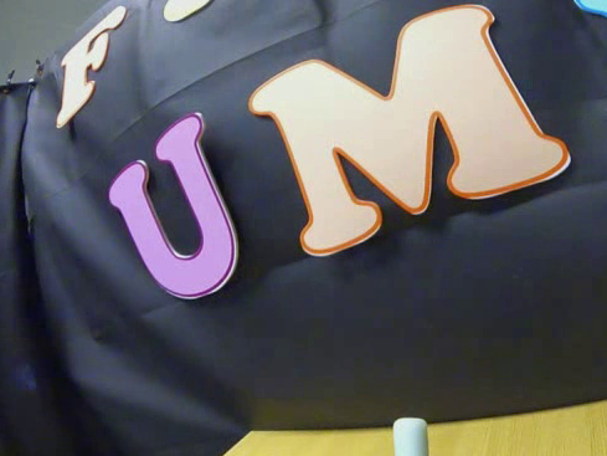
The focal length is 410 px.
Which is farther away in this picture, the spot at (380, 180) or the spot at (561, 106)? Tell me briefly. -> My answer is the spot at (380, 180).
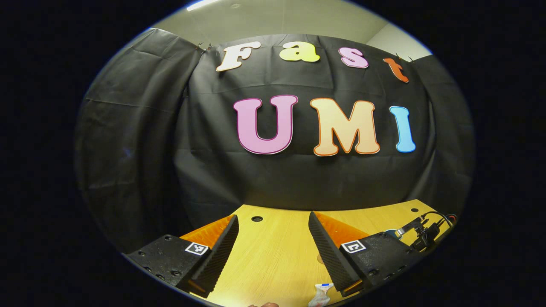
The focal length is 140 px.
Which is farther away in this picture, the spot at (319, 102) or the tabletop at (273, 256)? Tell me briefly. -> My answer is the spot at (319, 102).
